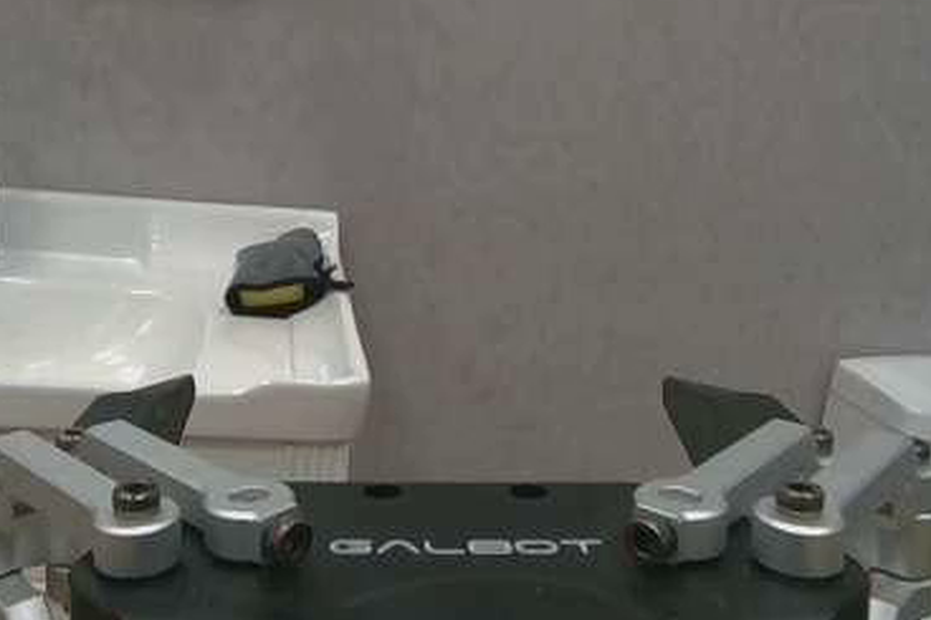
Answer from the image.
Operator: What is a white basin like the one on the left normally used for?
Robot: It is normally used for washing things with water.
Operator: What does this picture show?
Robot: A robot gripper with two open jaws faces a plain grey wall, with a small grey and black item with a yellow patch resting on a white basin to the left.
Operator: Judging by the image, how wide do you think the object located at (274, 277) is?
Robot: 4.1 inches, roughly.
